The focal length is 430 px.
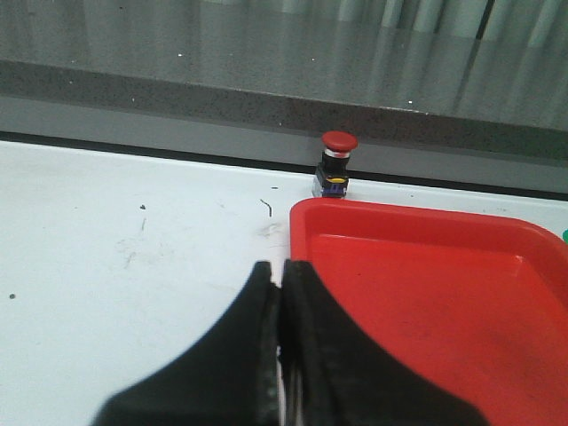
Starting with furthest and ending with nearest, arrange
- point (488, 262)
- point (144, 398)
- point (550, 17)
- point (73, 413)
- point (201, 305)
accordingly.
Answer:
point (550, 17), point (488, 262), point (201, 305), point (73, 413), point (144, 398)

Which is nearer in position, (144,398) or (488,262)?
(144,398)

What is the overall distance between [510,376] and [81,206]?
0.39 m

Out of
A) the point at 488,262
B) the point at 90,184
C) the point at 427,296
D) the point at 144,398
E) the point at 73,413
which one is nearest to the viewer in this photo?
the point at 144,398

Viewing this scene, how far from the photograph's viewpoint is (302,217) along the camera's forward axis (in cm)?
39.8

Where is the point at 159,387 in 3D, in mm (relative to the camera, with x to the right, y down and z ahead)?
(-18, 28, 63)

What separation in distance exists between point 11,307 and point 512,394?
0.35m

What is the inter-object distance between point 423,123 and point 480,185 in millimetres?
126

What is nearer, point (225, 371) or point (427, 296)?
point (225, 371)

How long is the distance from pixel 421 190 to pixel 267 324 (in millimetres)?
490

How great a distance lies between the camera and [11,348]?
0.924 ft

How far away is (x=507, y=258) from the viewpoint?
1.425ft

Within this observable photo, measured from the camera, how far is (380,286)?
0.37 metres

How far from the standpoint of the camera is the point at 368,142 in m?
0.53

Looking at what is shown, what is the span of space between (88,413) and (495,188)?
1.695ft

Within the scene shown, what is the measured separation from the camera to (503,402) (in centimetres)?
29.0

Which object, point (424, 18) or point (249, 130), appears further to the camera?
point (424, 18)

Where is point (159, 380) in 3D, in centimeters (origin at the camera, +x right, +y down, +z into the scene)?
(-1.9, 2.8, 6.5)

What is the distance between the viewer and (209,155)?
0.55 meters

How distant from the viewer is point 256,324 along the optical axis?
86mm

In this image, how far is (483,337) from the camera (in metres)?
0.34

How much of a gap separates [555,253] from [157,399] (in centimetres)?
43.7

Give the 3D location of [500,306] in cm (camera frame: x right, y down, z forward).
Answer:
(18.2, 9.6, 37.1)
